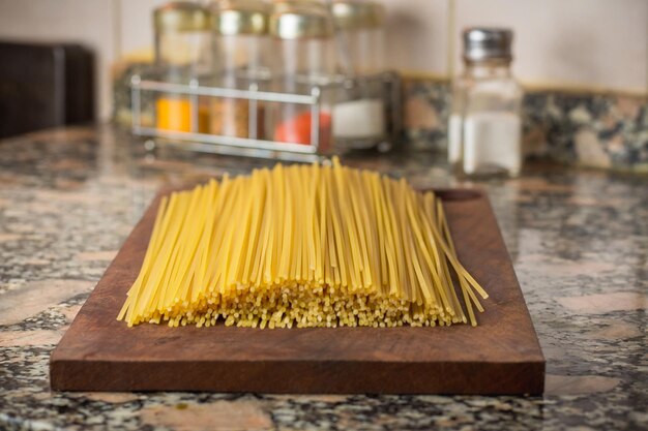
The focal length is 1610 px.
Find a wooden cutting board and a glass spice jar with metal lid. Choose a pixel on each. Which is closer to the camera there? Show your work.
Wooden cutting board: at (315, 350), depth: about 72.5 cm
Glass spice jar with metal lid: at (486, 108), depth: about 110.2 cm
Compare the depths: 72.5 < 110.2
Answer: wooden cutting board
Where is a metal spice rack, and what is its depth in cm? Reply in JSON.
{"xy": [253, 100], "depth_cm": 112.7}
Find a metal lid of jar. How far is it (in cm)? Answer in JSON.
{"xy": [488, 43], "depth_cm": 107.3}
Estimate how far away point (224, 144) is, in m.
1.145
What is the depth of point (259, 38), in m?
1.150
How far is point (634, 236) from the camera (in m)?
0.954
